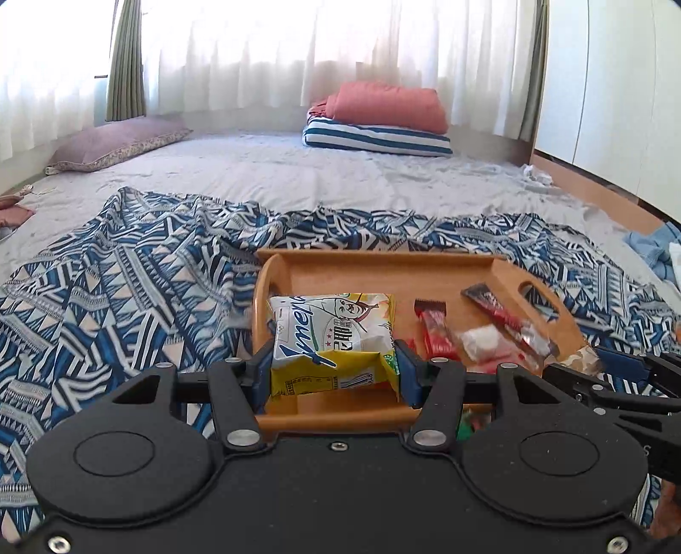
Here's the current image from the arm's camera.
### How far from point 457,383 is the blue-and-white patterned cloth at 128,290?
Straight line: 37.9 centimeters.

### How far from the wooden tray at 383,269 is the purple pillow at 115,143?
Straight line: 122.5 centimeters.

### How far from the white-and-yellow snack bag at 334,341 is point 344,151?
Straight line: 113.6 centimeters.

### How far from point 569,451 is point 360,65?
Straight line: 169.0 centimeters.

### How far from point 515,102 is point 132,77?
Straight line: 206.4 centimeters.

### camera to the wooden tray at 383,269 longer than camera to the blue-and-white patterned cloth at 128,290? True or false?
true

